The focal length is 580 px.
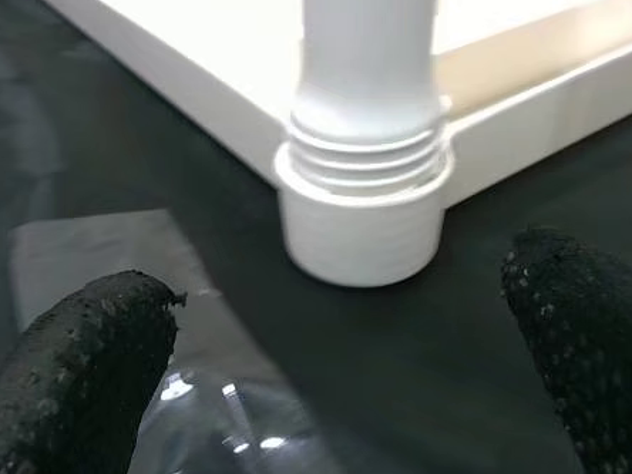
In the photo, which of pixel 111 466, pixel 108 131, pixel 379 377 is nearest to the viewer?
pixel 111 466

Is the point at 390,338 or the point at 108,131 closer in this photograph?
the point at 390,338

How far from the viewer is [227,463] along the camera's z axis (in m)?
0.118

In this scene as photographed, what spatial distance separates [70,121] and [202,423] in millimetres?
191

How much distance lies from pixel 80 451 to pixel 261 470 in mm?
60

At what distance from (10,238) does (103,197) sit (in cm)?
3.4

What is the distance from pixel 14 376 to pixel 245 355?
0.270 ft

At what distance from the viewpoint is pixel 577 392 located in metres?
0.078

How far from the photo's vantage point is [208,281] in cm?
16.6

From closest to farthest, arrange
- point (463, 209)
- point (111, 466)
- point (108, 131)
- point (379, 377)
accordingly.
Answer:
point (111, 466)
point (379, 377)
point (463, 209)
point (108, 131)

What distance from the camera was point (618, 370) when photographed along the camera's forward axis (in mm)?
70

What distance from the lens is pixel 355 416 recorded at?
0.129m

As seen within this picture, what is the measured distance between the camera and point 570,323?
0.080 m

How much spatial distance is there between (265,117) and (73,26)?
259 millimetres

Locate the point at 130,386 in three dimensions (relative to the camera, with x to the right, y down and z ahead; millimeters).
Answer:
(-26, 21, 80)

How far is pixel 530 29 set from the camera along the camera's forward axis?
0.779 ft

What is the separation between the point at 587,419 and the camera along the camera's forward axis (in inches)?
3.01

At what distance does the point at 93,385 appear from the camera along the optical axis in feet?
0.223

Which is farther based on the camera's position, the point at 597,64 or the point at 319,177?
the point at 597,64

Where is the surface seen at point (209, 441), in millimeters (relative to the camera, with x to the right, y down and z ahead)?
(-23, 43, 122)

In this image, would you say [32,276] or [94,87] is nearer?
[32,276]

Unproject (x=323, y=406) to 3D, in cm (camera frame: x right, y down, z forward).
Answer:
(0.2, 3.8, 13.1)

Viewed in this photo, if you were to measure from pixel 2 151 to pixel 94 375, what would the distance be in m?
0.211
